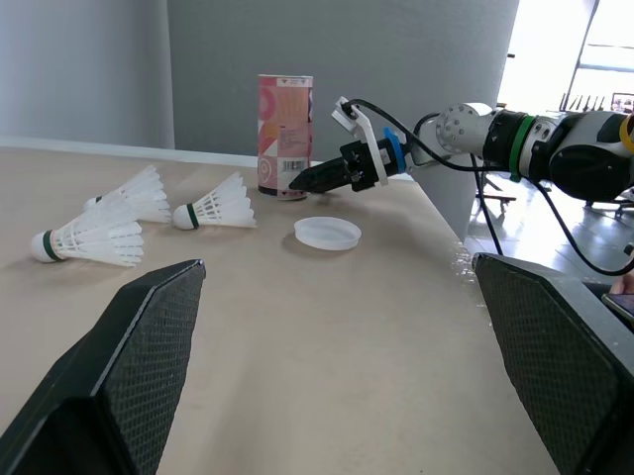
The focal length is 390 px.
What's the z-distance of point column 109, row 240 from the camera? About 29.9 cm from the camera.
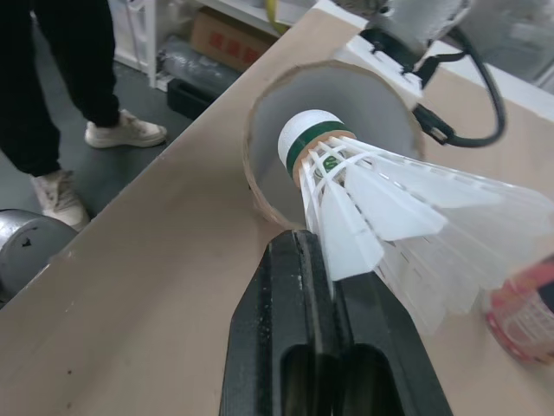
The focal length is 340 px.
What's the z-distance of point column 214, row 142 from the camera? About 29.4 cm from the camera.
